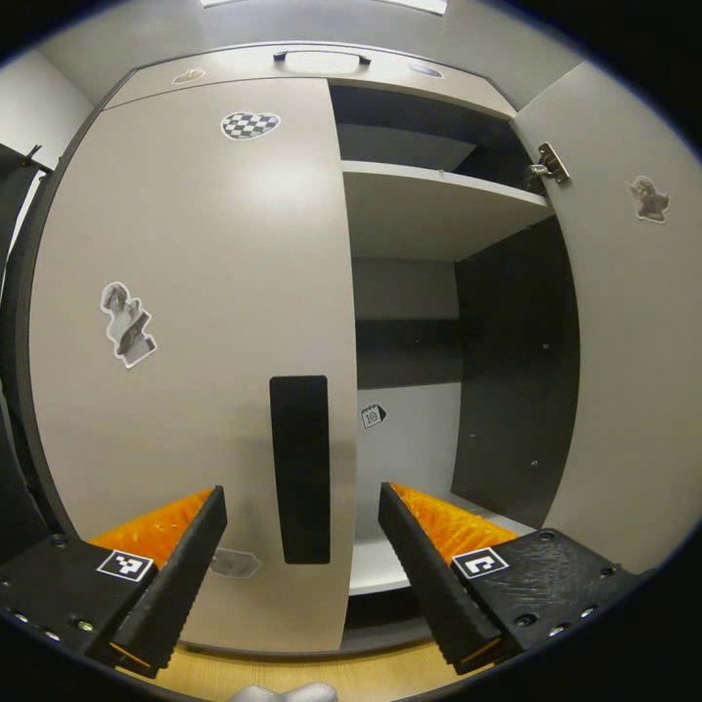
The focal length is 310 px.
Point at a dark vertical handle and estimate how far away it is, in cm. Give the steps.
Position in the image: (300, 468)
Endpoints: (275, 471), (330, 469)
Apparent size = √((330 - 275)² + (471 - 469)²) = 55 px
Physical size ≈ 3.2 cm
Distance from the camera = focal length × physical size / apparent size = 310 × 3.2 / 55 = 18.0 cm
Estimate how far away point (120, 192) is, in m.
0.18
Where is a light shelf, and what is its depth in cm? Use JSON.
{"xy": [439, 206], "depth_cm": 25.8}
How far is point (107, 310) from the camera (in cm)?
18.4
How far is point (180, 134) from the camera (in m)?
0.18
